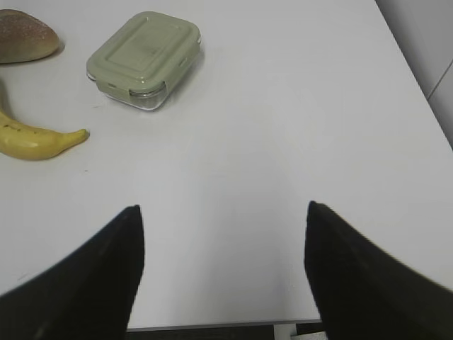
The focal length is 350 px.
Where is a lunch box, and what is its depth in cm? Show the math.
Pixel: (145, 60)
Endpoints: (115, 33), (179, 82)
Span in the image = √((179 − 115)² + (82 − 33)²) = 81 px
Physical span ≈ 10.5 cm
Depth = focal length × physical span ÷ span in the image = 350 × 10.5 ÷ 81 = 45.4 cm
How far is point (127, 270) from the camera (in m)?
0.100
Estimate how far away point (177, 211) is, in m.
0.372
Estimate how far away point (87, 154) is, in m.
0.413
